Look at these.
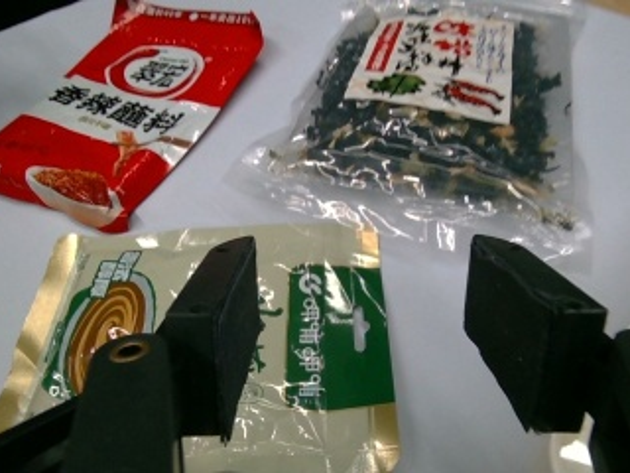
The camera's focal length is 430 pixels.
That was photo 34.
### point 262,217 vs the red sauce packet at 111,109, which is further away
It would be the red sauce packet at 111,109.

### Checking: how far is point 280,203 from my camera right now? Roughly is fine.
I'd say 260 mm.

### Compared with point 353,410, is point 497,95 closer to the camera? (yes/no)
No

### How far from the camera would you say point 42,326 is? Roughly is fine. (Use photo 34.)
Around 221 mm.

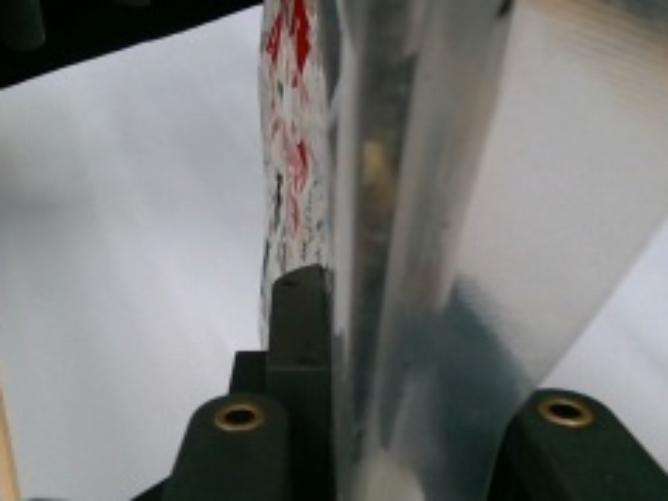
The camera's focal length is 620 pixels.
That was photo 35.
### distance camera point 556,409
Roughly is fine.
Estimated at 77 mm.

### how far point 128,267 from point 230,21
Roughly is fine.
roughly 304 mm

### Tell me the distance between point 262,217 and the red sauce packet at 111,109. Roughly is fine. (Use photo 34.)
They're about 159 mm apart.

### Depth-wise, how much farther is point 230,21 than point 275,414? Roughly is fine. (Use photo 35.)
Just about 518 mm.

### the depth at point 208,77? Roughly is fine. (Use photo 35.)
Close to 530 mm.

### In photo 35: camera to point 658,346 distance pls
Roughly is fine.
Roughly 332 mm.

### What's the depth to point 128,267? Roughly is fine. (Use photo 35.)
Around 394 mm.

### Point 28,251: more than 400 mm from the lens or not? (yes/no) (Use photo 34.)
No

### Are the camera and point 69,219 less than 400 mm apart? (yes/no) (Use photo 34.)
Yes

